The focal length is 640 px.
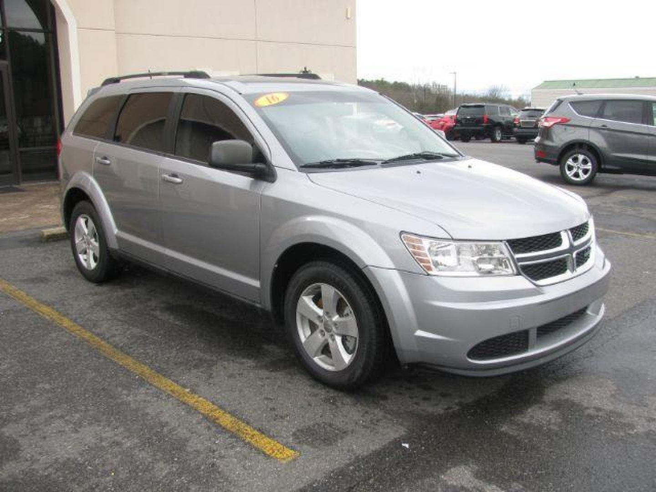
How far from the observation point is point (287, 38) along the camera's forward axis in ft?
50.4

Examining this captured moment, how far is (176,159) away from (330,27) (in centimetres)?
1260

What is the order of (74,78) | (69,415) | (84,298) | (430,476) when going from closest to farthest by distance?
1. (430,476)
2. (69,415)
3. (84,298)
4. (74,78)

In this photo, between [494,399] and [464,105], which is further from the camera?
[464,105]

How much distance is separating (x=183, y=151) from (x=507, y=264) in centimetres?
256

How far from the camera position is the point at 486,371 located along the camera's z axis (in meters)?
3.36

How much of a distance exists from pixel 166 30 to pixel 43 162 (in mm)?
3681

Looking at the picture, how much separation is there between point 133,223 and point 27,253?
274cm

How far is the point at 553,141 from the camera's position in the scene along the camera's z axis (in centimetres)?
1292

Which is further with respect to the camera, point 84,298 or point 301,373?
point 84,298

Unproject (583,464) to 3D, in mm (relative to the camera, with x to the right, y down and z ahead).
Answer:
(1222, 1046, 3068)

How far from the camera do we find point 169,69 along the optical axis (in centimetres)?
1358

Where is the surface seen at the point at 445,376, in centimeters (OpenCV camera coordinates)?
(75, 83, 408)

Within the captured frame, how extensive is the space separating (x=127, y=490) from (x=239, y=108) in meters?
2.54

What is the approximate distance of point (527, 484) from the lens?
292 centimetres

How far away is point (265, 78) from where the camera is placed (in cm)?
503

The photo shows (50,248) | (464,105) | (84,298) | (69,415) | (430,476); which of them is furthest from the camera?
(464,105)

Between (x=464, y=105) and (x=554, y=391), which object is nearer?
(x=554, y=391)

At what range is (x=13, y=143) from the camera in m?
12.3

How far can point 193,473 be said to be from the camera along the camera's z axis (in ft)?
9.73

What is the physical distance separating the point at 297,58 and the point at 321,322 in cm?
1300

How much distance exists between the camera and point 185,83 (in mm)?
4891

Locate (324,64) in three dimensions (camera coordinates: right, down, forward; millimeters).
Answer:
(-87, -4613, 16328)
